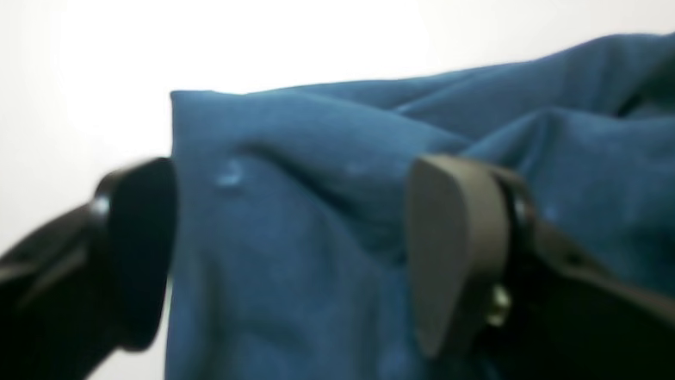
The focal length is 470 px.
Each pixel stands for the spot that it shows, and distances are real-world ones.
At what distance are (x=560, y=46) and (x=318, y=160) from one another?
10.2 cm

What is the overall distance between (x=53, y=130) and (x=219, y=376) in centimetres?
11.1

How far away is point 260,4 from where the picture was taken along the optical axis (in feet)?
0.598

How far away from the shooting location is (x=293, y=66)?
175 millimetres

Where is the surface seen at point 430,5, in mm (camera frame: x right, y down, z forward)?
(34, -69, 183)

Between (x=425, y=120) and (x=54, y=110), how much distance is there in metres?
0.136

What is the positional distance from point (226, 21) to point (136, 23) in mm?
35

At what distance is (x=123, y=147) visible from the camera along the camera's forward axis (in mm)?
166

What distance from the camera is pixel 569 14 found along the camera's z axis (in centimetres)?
18.2

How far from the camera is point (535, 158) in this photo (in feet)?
0.482

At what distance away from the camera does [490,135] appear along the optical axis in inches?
5.98

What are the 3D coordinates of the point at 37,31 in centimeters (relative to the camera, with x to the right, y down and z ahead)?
(-11.8, -6.3, 17.8)

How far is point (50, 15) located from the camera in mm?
179

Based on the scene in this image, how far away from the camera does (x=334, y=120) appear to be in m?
0.147

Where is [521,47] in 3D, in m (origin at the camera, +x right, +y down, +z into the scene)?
(0.066, -0.051, 0.178)

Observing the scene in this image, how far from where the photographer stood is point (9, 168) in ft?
0.535

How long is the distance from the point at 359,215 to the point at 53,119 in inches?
4.74

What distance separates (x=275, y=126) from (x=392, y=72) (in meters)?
0.054
